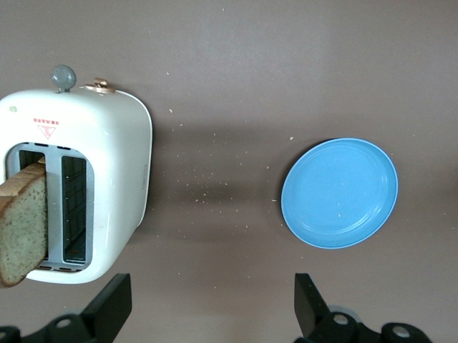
Operator: How far are the pincers' tips from the bread slice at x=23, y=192, in centimeters?
Robot: 21.5 centimetres
Operator: Tell me the sideways distance I'd have to cover to line up with the blue plate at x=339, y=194. Measure in centimeters.
Robot: right by 19.7 centimetres
Operator: how far forward must the claw go to be level with the blue plate
Measure in centimeters.
Robot: 31.7 centimetres
Operator: Say how far the tool tip is from the toaster. Measure in centimeters.
Robot: 20.0 centimetres
